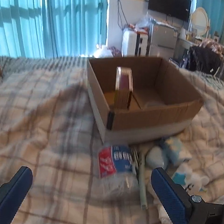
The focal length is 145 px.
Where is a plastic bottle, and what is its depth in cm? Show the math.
Pixel: (115, 163)
Edge pixels: (99, 174), (134, 169)
Apparent span = √((134 − 99)² + (174 − 169)²) = 35 px
Physical span ≈ 5.5 cm
Distance from the camera = focal length × physical span / apparent span = 145 × 5.5 / 35 = 22.8 cm
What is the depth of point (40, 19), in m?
1.488
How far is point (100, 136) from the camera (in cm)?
29.6
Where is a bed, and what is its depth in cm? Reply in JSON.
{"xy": [54, 130], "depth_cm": 29.4}
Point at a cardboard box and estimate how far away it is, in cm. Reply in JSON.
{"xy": [143, 116], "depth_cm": 21.1}
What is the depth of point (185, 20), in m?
1.416
